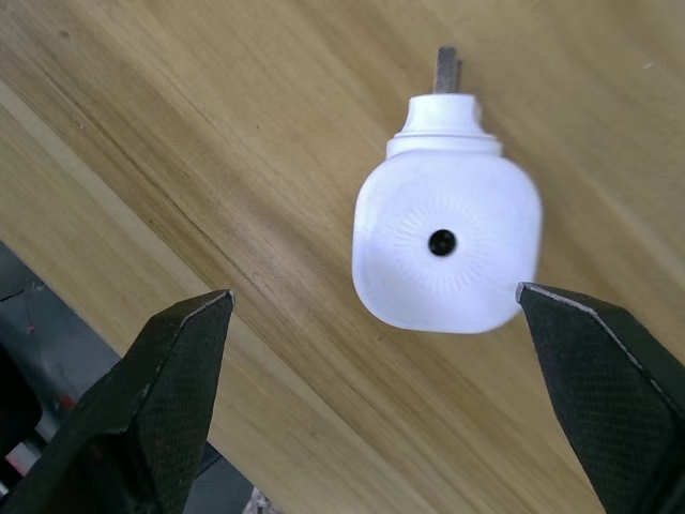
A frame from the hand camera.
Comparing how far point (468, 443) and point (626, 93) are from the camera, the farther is point (468, 443).
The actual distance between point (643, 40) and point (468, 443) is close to 15.8 centimeters.
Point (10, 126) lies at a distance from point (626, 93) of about 22.8 centimeters.
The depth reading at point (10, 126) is 16.6 centimeters.
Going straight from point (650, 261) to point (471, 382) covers 7.8 centimeters.
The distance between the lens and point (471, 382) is 16.7 centimeters.
